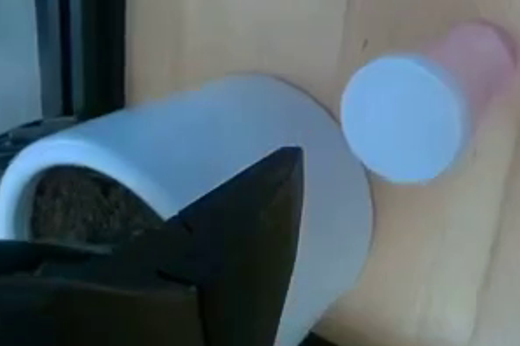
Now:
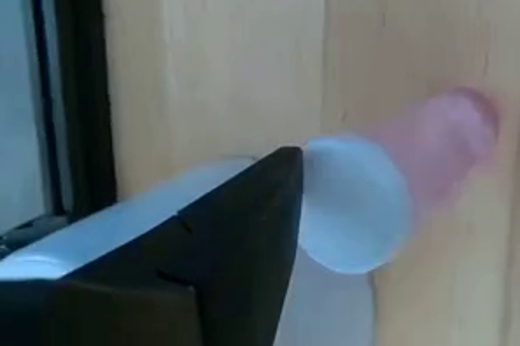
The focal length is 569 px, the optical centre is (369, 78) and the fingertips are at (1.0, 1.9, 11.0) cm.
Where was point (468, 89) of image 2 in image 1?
[492, 23]
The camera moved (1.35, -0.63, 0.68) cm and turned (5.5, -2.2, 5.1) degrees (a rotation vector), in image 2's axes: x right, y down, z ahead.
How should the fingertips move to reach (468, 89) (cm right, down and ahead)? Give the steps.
Same point in image 1: (492, 23)
Lens distortion: small
With the camera's turn undone = (492, 23) rotated by (-5.5, 2.2, -5.1) degrees = (511, 66)
Disparity in x = 511 - 468 = 43 px
Pixels from centre = 511 - 369 = 142 px
Depth = (focal length * move right - pixels from centre * move ahead) / disparity = (569 * 1.35 - 142 * 0.68) / 43 = (768.15 - 96.56) / 43 = 671.59 / 43 = 15.6 cm
Right of the camera = (x - centre x) * depth / focal length = (468 - 369) * 15.6 / 569 = 2.7 cm
Down from the camera = (y - centre y) * depth / focal length = (89 - 78) * 15.6 / 569 = 0.3 cm
Offset = (right, down, depth) - fingertips = (2.7, 0.3, 15.6) - (1.0, 1.9, 11.0) = (1.7, -1.6, 4.6) cm
Between the fingers? no
